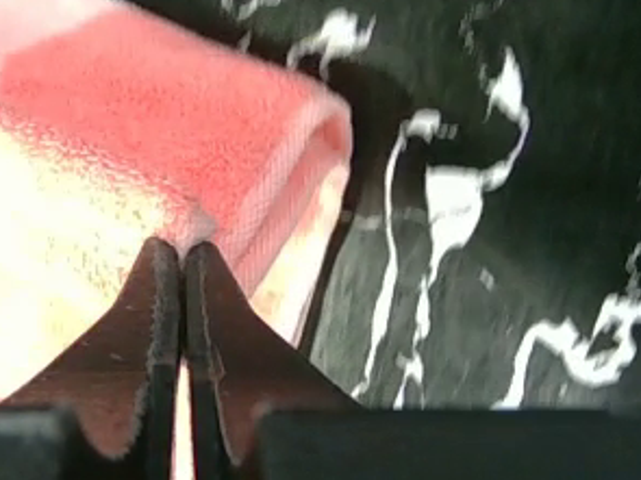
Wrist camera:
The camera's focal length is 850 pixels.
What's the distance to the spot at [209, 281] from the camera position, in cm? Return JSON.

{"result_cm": 12.0}

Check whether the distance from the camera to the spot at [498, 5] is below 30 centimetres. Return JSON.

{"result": true}

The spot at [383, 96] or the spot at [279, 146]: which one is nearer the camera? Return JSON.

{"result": "spot at [279, 146]"}

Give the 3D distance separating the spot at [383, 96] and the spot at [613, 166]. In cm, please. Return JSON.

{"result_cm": 5.2}

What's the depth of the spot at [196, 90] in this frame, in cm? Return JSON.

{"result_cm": 17.8}

